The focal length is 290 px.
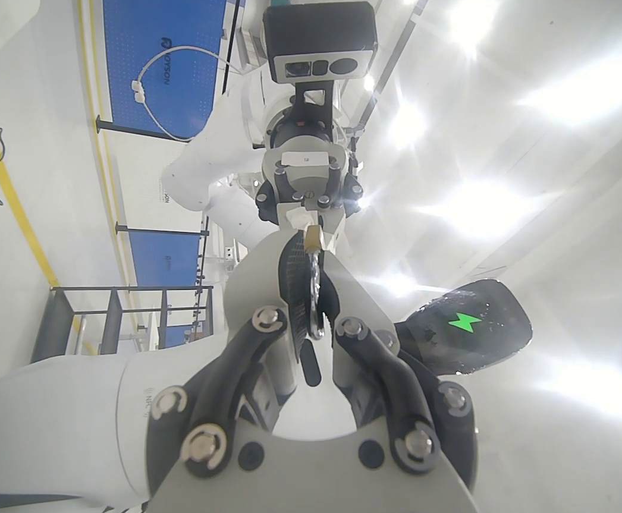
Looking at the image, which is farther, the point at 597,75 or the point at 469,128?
the point at 469,128

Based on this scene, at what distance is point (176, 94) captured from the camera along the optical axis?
2.815 meters

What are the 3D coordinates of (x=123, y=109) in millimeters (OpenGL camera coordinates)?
(-1871, 1472, -2830)

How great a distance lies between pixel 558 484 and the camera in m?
2.575

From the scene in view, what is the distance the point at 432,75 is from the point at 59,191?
192.97 inches

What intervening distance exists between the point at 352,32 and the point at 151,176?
400.4 centimetres

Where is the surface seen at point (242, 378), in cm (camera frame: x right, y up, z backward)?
(-1.8, -3.3, -7.6)

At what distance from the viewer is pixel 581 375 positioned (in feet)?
9.973

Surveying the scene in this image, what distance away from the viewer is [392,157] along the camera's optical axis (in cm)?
508.2

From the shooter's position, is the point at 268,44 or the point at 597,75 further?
the point at 597,75

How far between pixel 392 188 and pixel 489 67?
2.215 meters

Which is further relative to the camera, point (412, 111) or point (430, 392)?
point (412, 111)

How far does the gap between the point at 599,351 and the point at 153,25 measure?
5.681m

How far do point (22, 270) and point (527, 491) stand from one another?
16.088 ft

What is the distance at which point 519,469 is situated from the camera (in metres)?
2.969

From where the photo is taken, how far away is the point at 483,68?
368.0 centimetres

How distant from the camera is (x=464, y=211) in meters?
4.214

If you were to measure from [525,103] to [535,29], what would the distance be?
0.863m

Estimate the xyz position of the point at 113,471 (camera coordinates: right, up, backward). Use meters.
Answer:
(-0.244, -0.264, -0.335)

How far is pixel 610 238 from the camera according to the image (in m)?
2.938

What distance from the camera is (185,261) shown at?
445.5 centimetres

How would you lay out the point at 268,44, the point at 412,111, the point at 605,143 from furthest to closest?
1. the point at 412,111
2. the point at 605,143
3. the point at 268,44

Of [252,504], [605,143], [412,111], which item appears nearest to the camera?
[252,504]
